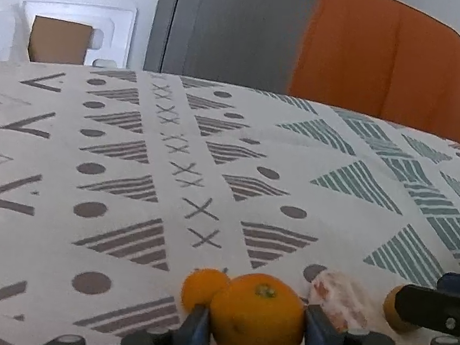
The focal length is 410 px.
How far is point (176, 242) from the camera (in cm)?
21.6
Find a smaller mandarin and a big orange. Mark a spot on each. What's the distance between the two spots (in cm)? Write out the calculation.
Smaller mandarin: at (202, 285), depth: about 18.1 cm
Big orange: at (257, 318), depth: about 13.7 cm
Difference in the image plane: about 2.6 cm
Depth difference = 18.1 - 13.7 = 4.4 cm
Distance = sqrt(difference in the image plane^2 + depth difference^2) = sqrt(2.6^2 + 4.4^2) = 5.1 cm
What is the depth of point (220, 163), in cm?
29.0
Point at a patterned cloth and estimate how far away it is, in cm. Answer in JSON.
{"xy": [134, 193], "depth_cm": 23.5}
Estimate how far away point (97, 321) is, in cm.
16.5
